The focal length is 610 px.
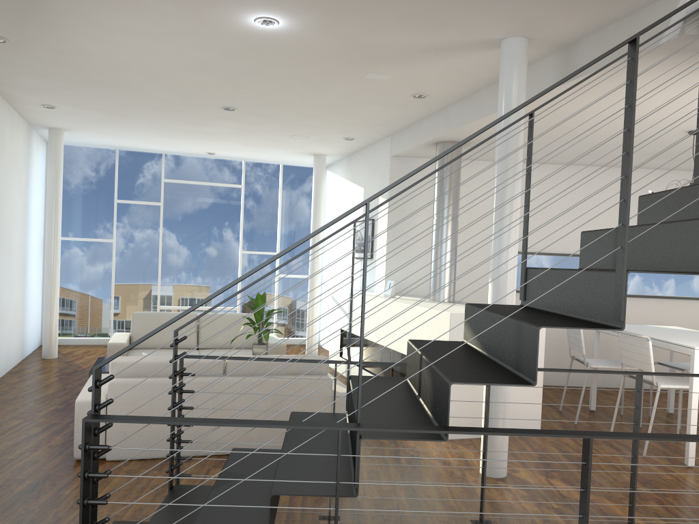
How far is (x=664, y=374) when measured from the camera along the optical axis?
273 cm

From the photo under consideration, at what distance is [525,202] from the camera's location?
2.60m

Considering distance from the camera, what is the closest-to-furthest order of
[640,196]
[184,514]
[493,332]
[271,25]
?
[493,332] → [184,514] → [640,196] → [271,25]

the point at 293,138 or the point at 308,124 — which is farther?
the point at 293,138

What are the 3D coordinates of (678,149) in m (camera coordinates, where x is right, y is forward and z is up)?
(2.72, 5.00, 1.06)

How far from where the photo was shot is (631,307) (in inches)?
238

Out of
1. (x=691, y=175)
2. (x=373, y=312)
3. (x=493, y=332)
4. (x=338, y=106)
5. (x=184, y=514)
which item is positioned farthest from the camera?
(x=691, y=175)

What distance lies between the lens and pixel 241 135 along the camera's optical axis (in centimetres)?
623

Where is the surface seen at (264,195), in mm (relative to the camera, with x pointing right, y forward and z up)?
(-1129, 8036, 1094)

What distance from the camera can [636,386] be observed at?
2761 millimetres

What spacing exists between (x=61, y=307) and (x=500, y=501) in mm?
6229

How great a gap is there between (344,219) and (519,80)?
4138 millimetres

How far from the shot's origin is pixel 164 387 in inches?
134

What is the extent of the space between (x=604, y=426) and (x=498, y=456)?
1648 mm

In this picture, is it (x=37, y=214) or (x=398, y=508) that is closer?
(x=398, y=508)

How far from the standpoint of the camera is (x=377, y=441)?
12.9 ft

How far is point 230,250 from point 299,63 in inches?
172

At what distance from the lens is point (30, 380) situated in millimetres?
5272

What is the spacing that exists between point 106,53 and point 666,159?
15.6ft

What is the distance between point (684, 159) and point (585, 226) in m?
1.04

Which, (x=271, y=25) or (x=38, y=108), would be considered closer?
(x=271, y=25)

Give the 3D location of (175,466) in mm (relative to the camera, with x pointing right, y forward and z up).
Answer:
(-740, 2569, -801)

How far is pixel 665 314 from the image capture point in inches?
239
